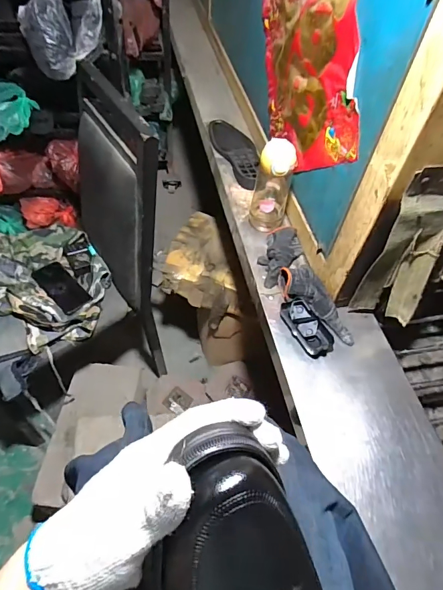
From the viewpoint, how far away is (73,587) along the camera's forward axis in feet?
0.748

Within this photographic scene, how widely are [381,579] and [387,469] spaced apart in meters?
0.145

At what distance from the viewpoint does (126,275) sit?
3.232ft

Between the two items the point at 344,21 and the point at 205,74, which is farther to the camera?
the point at 205,74

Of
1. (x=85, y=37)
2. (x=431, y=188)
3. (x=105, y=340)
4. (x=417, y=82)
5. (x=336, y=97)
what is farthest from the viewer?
(x=105, y=340)

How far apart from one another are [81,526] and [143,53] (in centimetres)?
174.2

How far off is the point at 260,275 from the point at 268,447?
519 millimetres

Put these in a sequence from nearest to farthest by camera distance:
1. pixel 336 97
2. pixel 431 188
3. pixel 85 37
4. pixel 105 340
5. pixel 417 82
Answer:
pixel 417 82
pixel 431 188
pixel 336 97
pixel 85 37
pixel 105 340

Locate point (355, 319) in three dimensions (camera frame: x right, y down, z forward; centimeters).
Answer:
(24.9, 4.6, 71.8)

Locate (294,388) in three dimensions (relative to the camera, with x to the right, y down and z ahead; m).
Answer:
(0.122, 0.156, 0.638)

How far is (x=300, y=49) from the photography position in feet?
2.332

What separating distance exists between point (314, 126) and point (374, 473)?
0.584 meters

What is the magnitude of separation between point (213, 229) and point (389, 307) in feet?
2.143

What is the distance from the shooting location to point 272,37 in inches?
33.36

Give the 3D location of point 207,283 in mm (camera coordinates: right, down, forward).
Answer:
(-41, -33, 1085)

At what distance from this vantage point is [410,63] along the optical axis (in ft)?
1.463

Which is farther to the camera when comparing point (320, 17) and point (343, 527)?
point (320, 17)

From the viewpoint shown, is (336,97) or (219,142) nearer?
(336,97)

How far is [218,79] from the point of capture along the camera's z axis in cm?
127.5

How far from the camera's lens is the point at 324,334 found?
2.219 ft

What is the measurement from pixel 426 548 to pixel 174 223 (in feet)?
5.740

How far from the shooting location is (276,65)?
2.718ft

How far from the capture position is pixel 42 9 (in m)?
0.908
